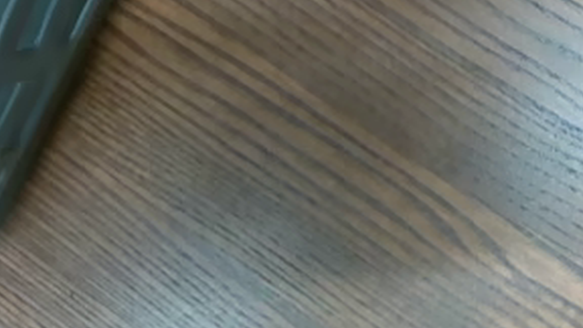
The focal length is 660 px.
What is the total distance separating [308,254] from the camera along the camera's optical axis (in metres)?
0.245

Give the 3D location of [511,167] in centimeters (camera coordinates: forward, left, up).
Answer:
(22.5, -7.7, -0.1)

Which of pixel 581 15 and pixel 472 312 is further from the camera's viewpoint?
pixel 472 312

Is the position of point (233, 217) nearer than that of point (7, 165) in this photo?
No

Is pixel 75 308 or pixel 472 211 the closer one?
pixel 472 211

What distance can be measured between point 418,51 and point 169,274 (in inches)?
4.92

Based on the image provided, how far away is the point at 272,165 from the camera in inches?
9.50

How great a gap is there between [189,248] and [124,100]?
6.0 cm

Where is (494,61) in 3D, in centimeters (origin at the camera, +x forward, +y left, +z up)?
(22.0, -7.0, 3.5)

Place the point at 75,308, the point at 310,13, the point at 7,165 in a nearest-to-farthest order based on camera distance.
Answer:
the point at 7,165 < the point at 310,13 < the point at 75,308

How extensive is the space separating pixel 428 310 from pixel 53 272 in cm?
14.4

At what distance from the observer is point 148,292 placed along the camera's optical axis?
260mm

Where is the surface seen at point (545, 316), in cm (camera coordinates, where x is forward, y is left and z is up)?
(23.2, -9.1, -5.5)

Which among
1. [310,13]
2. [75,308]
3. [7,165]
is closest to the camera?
[7,165]

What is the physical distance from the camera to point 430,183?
0.760 feet

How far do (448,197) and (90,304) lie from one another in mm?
144

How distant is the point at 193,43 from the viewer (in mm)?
239

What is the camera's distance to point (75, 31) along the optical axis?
0.196 meters

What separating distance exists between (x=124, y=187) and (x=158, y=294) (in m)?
0.043

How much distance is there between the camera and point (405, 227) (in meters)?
0.236

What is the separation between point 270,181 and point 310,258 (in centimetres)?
3.2

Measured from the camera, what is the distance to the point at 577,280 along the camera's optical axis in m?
0.228

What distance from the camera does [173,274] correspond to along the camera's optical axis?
0.841ft
